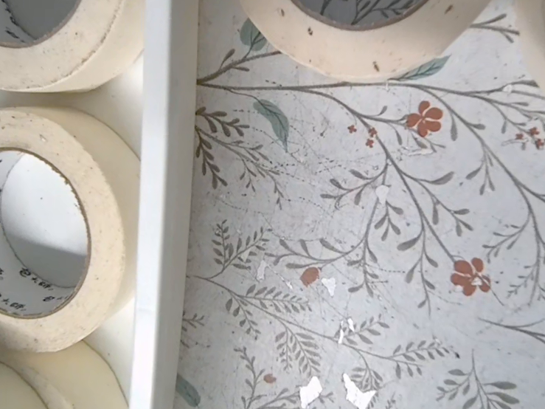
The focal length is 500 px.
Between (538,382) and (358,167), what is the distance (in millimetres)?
134

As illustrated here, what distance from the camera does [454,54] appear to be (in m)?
0.22

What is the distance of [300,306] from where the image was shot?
0.26 metres

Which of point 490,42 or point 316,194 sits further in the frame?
point 316,194

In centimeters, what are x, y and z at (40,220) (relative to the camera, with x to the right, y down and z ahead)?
(-13.0, 0.7, 28.7)

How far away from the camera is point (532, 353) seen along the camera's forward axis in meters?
0.24

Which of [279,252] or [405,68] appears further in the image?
[279,252]

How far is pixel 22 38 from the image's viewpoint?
25.5cm

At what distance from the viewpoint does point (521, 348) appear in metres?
0.24

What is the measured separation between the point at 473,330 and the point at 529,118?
0.10m

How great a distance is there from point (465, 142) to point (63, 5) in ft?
0.70

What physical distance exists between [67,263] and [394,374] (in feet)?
0.62

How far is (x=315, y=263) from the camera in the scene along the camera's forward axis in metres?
0.26

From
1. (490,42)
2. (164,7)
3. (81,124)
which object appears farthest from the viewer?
(81,124)

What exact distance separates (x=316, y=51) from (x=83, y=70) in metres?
0.11

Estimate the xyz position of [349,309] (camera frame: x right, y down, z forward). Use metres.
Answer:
(0.041, 0.050, 0.258)

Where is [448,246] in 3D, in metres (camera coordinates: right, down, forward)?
(0.087, 0.018, 0.241)

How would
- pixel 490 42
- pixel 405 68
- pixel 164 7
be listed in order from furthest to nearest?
1. pixel 490 42
2. pixel 405 68
3. pixel 164 7

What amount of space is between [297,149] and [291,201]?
2.5 centimetres

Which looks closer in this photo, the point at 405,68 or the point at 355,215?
the point at 405,68

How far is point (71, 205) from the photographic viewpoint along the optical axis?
0.28m

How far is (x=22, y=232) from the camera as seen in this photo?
29.0cm

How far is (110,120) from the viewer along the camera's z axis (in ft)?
0.88
